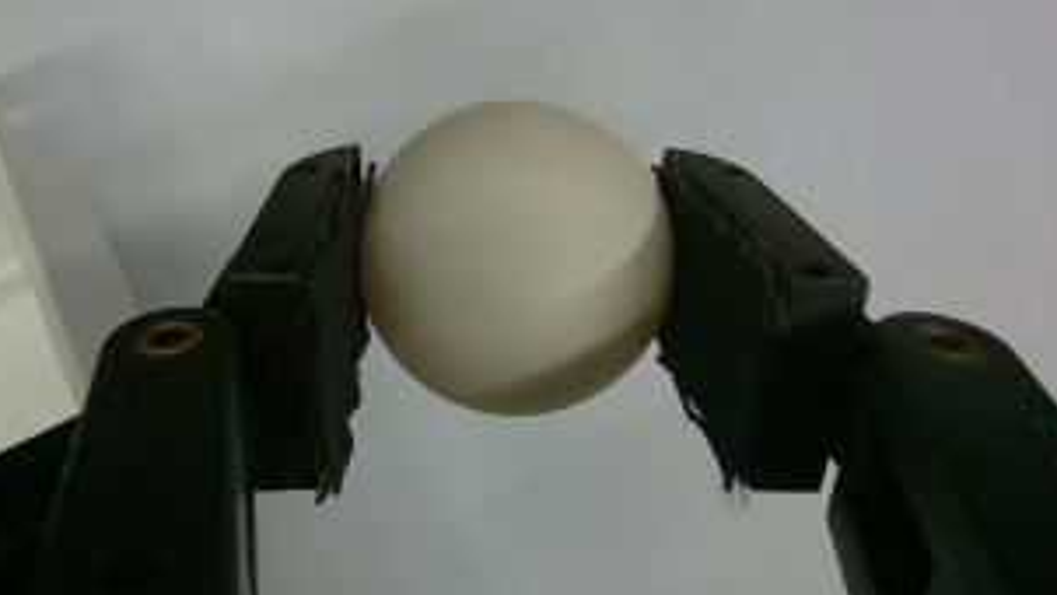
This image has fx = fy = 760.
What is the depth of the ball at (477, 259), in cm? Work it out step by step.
Real size ≈ 3.6 cm
Endpoints: (362, 259), (670, 259)
Apparent size = 670 − 362 = 308 px
Distance = focal length × real size ÷ apparent size = 760 × 3.6 ÷ 308 = 8.9 cm
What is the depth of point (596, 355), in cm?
8.7
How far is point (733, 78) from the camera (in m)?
0.283
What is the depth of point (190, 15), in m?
0.280
